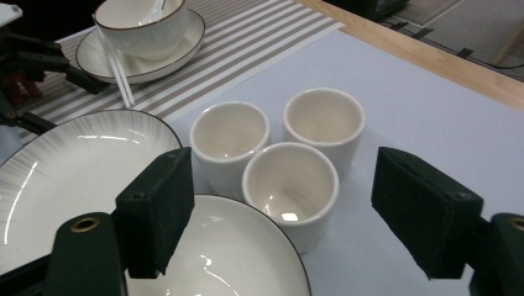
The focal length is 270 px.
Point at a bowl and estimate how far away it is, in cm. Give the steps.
Pixel: (147, 40)
Edges: (101, 30), (185, 30)
Size in pixels = 185 - 101 = 84 px
Physical size ≈ 9.8 cm
Distance = focal length * physical size / size in pixels = 270 * 9.8 / 84 = 31.5 cm
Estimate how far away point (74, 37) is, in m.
0.45
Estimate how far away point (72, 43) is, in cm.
44.1
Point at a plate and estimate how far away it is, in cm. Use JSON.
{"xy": [95, 68], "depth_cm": 36.9}
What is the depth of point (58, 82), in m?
0.38
